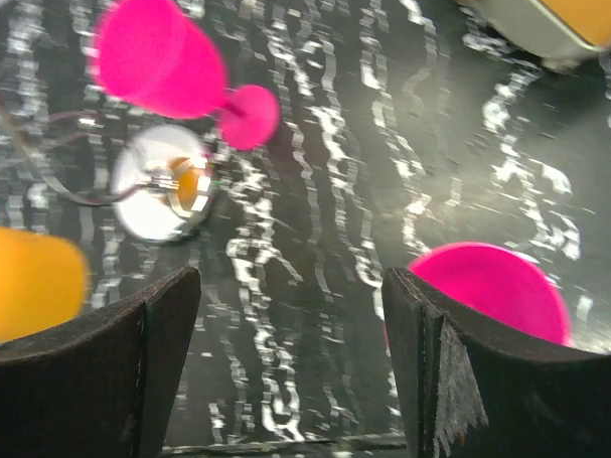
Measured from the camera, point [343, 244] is 39 centimetres away.
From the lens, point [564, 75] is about 33 centimetres away.
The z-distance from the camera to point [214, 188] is 45 centimetres.
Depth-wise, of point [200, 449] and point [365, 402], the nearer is point [365, 402].
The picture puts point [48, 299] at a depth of 27 centimetres.
